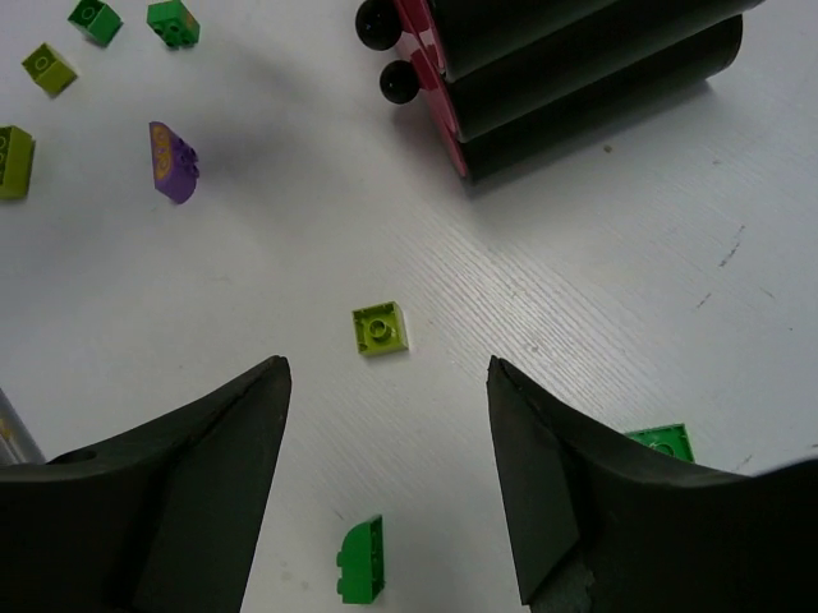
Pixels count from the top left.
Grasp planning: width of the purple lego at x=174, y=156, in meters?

It measures about 0.038 m.

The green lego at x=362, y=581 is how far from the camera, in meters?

Depth: 0.307 m.

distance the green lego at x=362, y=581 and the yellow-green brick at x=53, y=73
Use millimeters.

I get 531 mm.

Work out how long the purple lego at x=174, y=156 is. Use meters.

About 0.058 m.

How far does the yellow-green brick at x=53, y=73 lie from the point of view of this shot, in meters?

I'd say 0.474 m.

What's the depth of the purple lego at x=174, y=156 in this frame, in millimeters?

Its depth is about 407 mm.

